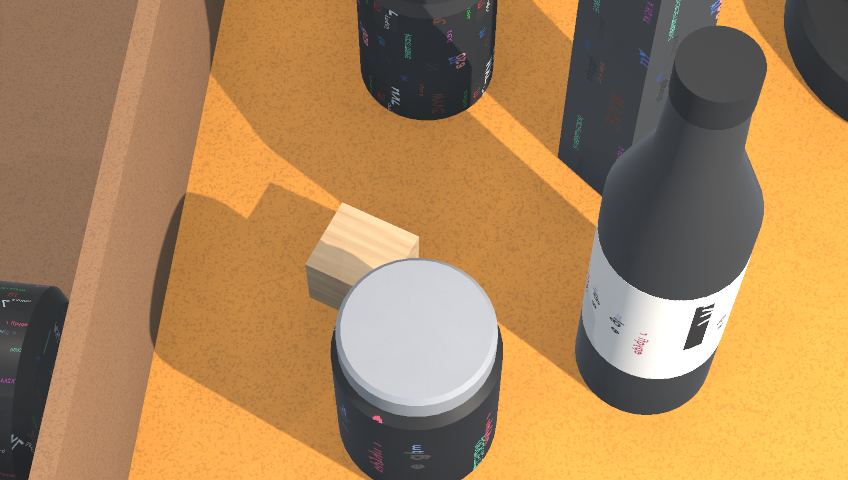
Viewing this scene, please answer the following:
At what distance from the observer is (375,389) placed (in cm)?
66.3

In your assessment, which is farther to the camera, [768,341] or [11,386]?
[768,341]

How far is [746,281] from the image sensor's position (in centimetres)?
79.2

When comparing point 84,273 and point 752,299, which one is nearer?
point 84,273

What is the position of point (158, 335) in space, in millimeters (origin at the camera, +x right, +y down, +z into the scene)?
(-118, 42, 779)

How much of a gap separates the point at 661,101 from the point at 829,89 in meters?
0.117

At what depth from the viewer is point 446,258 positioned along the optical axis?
797mm

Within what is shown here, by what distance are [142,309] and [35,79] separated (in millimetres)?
158

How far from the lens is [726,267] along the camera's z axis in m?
0.643

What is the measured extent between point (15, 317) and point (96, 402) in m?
0.049

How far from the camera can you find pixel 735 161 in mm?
605

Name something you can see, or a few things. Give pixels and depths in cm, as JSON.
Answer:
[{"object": "bottle", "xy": [675, 232], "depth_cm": 62.7}, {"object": "block", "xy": [354, 253], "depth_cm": 76.1}]

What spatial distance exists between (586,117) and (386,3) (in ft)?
0.333

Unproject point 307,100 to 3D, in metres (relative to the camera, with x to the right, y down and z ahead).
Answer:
(-0.056, -0.067, 0.836)

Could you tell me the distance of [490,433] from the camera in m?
0.731

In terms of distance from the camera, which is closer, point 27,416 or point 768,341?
point 27,416

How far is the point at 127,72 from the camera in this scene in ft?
2.301

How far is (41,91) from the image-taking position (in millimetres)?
835
